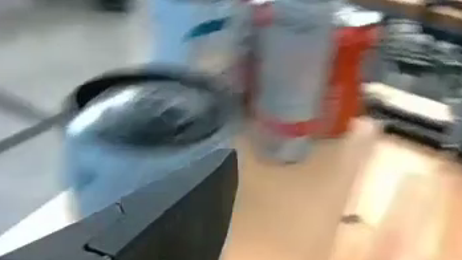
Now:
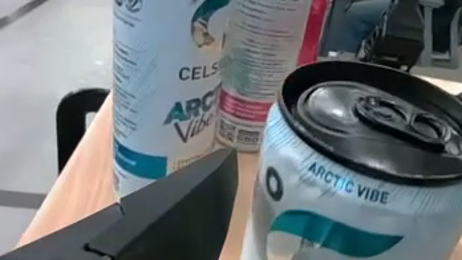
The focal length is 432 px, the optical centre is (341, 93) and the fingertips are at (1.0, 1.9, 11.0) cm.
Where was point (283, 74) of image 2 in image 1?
[301, 100]
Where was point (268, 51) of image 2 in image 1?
[288, 78]
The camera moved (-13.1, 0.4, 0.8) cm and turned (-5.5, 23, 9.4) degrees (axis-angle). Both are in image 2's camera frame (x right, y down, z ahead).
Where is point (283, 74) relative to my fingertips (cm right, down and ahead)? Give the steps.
Same point in image 1: (301, 100)
Lens distortion: small
Without the rotation = (301, 100) rotated by (5.5, -23, -9.4) degrees = (107, 79)
Parallax in x = 107 - 283 = -176 px
Pixels from centre = 107 - 341 = -234 px
Depth = (focal length * move right - pixels from centre * move ahead) / parallax = (432 * (-13.1) - (-234) * 0.8) / (-176) = (-5659.2 - (-187.2)) / (-176) = -5472 / (-176) = 31.1 cm
Right of the camera = (x - centre x) * depth / focal length = (283 - 341) * 31.1 / 432 = -4.2 cm
Down from the camera = (y - centre y) * depth / focal length = (74 - 93) * 31.1 / 432 = -1.4 cm
Offset = (right, down, depth) - fingertips = (-4.2, -1.4, 31.1) - (1.0, 1.9, 11.0) = (-5.2, -3.3, 20.1) cm
Is that point where the fingertips would close? no
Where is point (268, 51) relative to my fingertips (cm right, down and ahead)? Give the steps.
Same point in image 1: (288, 78)
Lens distortion: small
Without the rotation = (288, 78) rotated by (5.5, -23, -9.4) degrees = (85, 57)
Parallax in x = 85 - 268 = -183 px
Pixels from centre = 85 - 341 = -256 px
Depth = (focal length * move right - pixels from centre * move ahead) / parallax = (432 * (-13.1) - (-256) * 0.8) / (-183) = (-5659.2 - (-204.8)) / (-183) = -5454.4 / (-183) = 29.8 cm
Right of the camera = (x - centre x) * depth / focal length = (268 - 341) * 29.8 / 432 = -5.0 cm
Down from the camera = (y - centre y) * depth / focal length = (51 - 93) * 29.8 / 432 = -2.9 cm
Offset = (right, down, depth) - fingertips = (-5.0, -2.9, 29.8) - (1.0, 1.9, 11.0) = (-6.0, -4.8, 18.8) cm
Is that point where the fingertips would close? no
